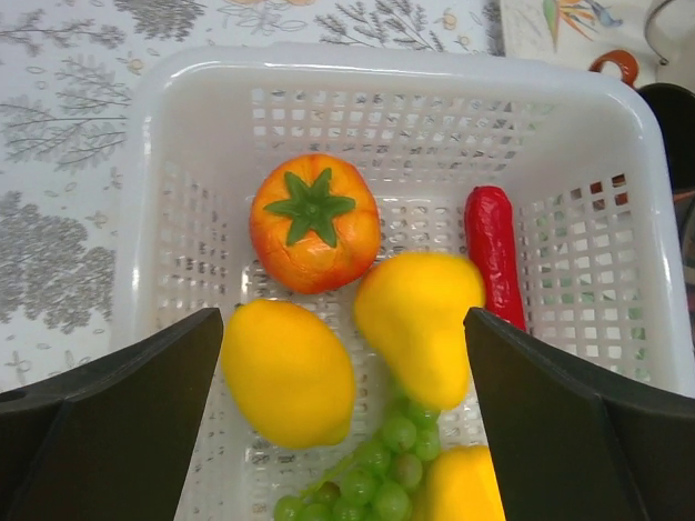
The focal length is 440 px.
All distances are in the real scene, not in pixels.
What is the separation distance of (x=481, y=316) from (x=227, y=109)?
16.1 cm

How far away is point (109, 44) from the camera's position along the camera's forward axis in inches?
11.74

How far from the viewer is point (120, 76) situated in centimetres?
29.6

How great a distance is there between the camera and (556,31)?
1.141 feet

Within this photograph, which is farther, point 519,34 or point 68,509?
point 519,34

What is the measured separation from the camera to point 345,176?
0.778 ft

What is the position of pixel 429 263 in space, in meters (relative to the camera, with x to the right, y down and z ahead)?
(0.044, 0.002, 0.238)

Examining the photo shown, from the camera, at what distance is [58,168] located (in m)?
0.281

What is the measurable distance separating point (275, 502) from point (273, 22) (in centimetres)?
32.9

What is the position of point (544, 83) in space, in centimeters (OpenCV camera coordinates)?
(10.1, -9.1, 22.3)

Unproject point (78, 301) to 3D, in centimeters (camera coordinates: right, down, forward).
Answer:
(-17.0, 2.6, 27.2)

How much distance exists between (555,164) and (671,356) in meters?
0.124

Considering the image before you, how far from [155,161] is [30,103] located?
0.552 feet

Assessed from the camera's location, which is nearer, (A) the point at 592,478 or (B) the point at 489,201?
(A) the point at 592,478

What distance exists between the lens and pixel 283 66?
0.206 metres

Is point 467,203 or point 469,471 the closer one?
point 469,471

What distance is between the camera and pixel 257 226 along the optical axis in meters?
0.232

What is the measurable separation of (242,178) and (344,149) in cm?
6.7

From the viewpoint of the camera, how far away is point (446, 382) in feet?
0.669

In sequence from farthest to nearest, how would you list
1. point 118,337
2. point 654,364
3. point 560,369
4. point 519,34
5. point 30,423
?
1. point 519,34
2. point 654,364
3. point 118,337
4. point 560,369
5. point 30,423

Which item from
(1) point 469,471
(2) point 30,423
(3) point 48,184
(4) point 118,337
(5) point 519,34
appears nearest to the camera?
(2) point 30,423

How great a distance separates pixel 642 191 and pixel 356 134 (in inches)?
6.17

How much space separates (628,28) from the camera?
14.09 inches
